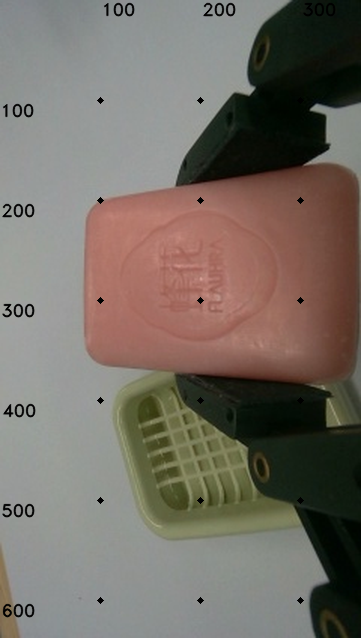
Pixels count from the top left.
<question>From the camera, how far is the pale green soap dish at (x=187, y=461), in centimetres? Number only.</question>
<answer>18.4</answer>
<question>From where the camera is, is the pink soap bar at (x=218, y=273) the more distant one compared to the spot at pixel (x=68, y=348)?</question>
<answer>no</answer>
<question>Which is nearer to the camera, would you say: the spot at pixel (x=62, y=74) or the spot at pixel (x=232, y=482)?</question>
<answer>spot at pixel (x=232, y=482)</answer>
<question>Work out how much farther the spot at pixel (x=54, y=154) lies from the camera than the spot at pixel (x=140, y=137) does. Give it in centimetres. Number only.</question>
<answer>4.8</answer>
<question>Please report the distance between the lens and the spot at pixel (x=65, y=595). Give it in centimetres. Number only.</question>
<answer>24.9</answer>
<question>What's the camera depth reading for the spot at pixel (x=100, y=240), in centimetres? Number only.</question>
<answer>8.4</answer>
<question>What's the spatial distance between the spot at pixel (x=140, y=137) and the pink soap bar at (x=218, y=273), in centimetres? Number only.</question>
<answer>20.4</answer>
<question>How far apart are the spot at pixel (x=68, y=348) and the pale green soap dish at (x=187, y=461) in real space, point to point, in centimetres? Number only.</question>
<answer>13.4</answer>
